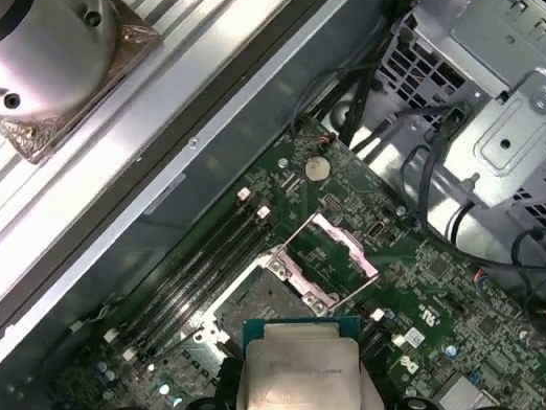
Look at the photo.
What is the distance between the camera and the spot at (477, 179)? About 24.7 cm
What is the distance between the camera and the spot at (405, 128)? About 34.8 cm
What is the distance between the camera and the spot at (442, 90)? About 28.9 cm
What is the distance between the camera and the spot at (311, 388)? About 15.1 cm
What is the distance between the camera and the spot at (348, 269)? About 32.5 cm
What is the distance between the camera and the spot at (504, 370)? About 31.2 cm
